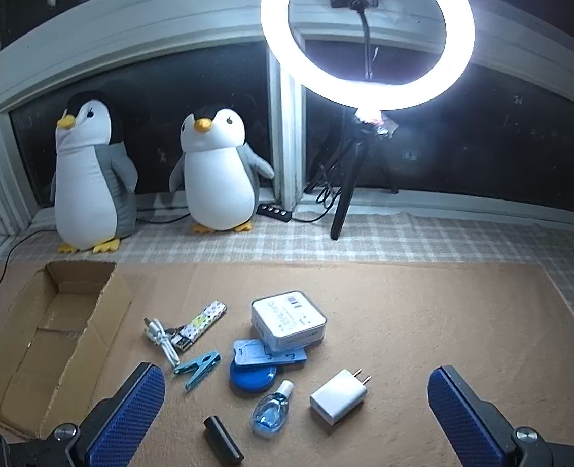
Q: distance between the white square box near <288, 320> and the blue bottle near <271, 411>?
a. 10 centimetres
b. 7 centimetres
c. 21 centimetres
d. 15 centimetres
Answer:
a
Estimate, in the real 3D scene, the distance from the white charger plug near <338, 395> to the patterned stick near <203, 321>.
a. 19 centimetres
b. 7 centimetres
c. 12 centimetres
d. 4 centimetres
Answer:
a
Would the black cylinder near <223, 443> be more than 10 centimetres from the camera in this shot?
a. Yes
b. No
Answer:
a
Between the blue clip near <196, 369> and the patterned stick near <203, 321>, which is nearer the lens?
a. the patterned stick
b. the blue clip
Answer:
b
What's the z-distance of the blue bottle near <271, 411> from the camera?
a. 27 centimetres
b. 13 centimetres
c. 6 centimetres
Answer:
a
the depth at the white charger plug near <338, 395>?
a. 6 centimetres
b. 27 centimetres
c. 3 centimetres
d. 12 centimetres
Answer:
b
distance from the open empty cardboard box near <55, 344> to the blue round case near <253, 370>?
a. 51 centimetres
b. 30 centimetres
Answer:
b
